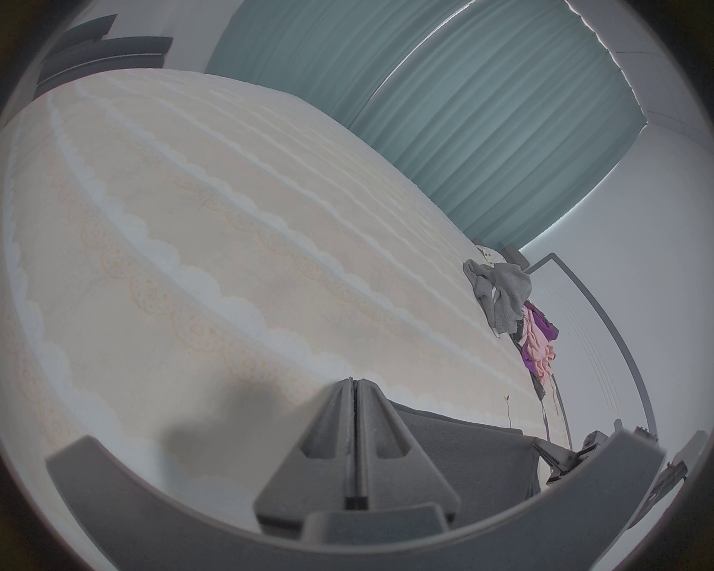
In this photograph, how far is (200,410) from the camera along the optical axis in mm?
54

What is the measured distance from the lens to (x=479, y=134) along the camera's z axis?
94.8 centimetres

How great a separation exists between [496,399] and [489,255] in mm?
1148

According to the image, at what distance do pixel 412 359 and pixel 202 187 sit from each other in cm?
21.1

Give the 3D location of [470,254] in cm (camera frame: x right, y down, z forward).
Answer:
(46.6, -13.0, 71.1)

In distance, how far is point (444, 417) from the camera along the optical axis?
130 millimetres

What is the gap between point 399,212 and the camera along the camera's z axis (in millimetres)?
374

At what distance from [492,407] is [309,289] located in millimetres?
254

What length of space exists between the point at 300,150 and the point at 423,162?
1268mm

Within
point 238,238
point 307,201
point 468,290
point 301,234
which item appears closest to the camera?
point 238,238

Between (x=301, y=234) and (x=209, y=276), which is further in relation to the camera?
(x=301, y=234)

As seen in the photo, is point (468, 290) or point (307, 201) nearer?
point (307, 201)

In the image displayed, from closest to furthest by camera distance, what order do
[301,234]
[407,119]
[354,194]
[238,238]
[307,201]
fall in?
[238,238] → [301,234] → [307,201] → [354,194] → [407,119]

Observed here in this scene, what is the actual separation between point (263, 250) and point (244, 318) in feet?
0.165

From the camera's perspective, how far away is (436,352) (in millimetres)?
173

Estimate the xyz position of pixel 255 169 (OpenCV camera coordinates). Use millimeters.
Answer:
(-101, -118, 162)

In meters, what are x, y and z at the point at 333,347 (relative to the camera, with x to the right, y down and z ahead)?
(-0.014, 0.036, 0.111)

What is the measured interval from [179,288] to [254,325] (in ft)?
0.139

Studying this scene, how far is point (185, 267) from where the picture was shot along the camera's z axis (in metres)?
0.079

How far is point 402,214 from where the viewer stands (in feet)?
1.232

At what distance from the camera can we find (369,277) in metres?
0.174

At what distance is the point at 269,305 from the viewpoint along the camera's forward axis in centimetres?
10.1

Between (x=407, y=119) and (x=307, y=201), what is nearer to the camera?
(x=307, y=201)
